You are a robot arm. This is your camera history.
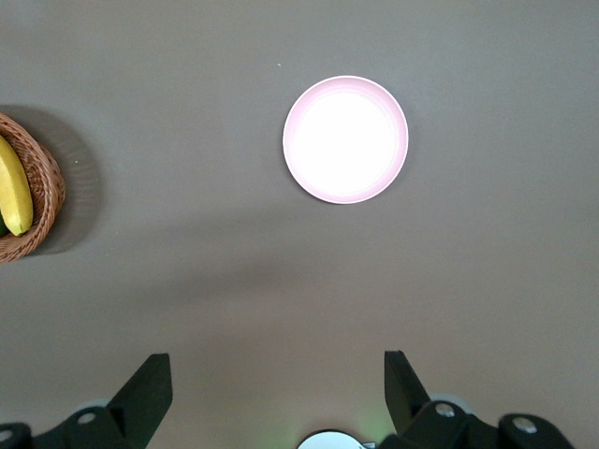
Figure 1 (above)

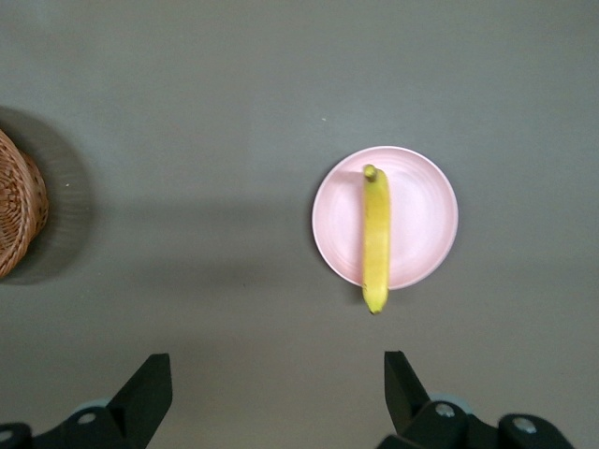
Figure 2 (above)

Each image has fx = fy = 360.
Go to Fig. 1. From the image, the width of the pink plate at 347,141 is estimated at one hundred ninety-nine millimetres.
